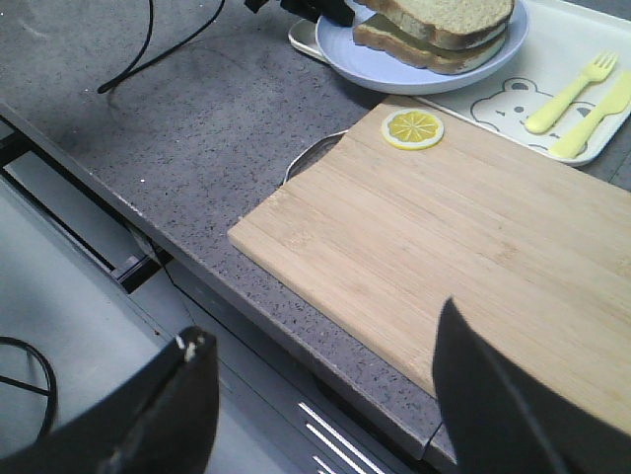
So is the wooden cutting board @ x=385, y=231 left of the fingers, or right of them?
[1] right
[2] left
[1]
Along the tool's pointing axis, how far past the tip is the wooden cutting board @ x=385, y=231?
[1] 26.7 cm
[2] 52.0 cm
[1]
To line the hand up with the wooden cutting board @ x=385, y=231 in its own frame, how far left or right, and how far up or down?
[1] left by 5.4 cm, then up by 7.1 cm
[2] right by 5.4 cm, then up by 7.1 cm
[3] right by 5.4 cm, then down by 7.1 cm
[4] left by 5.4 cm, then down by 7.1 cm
[3]
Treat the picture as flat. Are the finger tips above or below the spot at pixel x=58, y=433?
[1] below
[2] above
[2]
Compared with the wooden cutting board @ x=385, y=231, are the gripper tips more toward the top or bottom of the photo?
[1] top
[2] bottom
[2]
